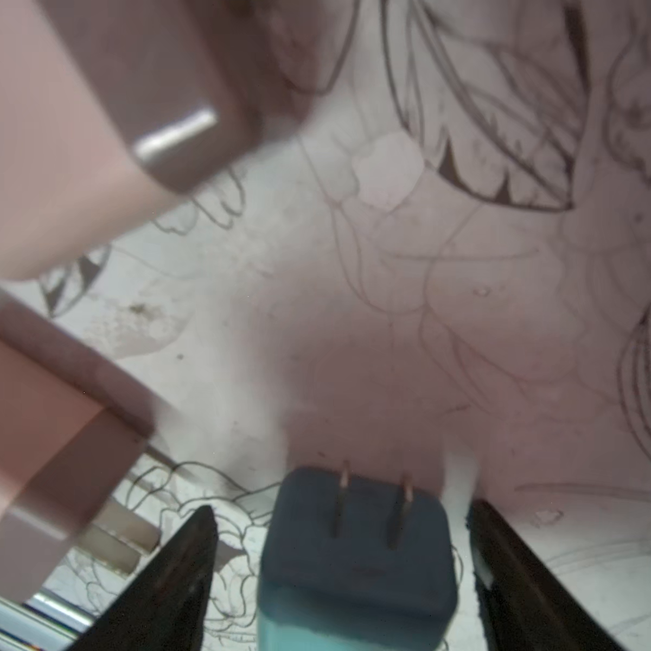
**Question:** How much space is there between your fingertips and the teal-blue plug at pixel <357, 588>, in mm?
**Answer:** My estimate: 25 millimeters.

